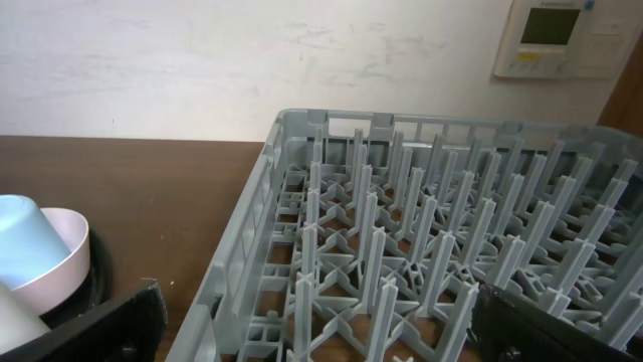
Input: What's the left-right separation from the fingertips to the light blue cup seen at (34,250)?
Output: 0.231 m to the left.
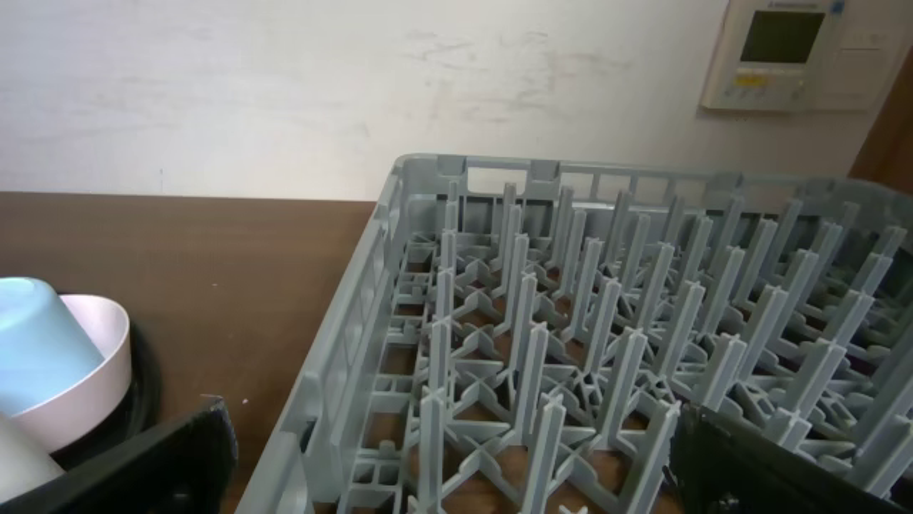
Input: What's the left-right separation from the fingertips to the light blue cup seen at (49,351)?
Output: 0.230 m to the left.
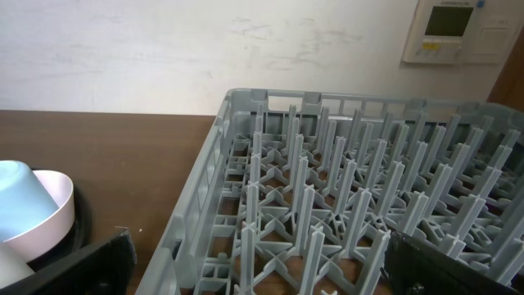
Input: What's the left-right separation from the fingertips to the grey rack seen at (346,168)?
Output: 0.096 m to the right.
